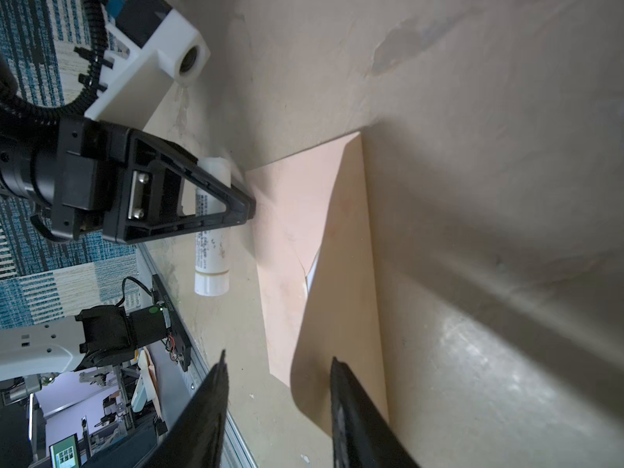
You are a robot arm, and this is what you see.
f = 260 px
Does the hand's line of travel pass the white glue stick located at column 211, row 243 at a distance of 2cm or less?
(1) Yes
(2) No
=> 2
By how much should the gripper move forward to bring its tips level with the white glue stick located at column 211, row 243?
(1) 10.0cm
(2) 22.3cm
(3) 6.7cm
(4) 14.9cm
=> 1
